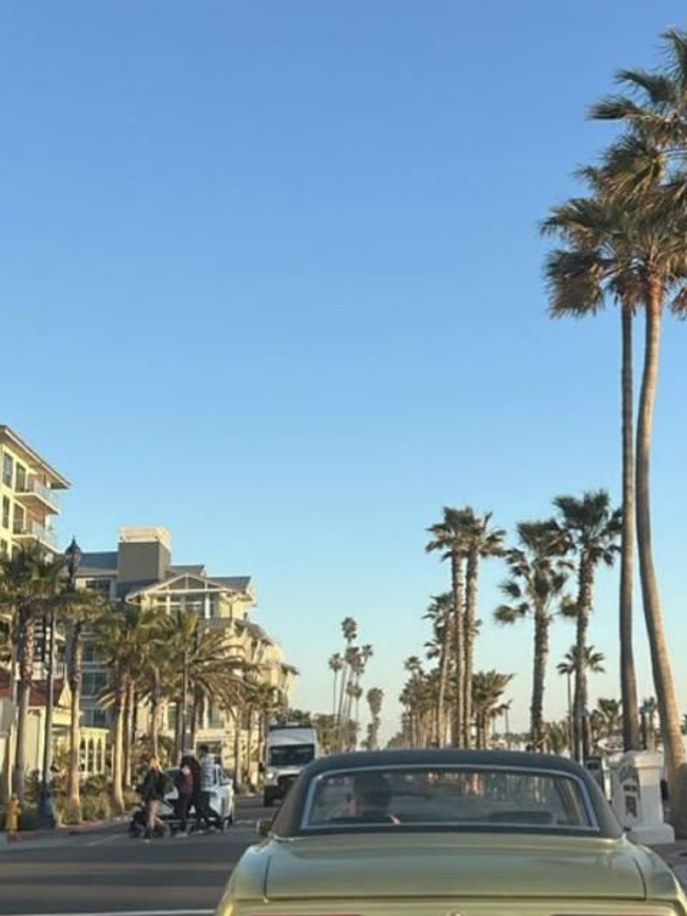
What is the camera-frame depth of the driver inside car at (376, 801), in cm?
671.1
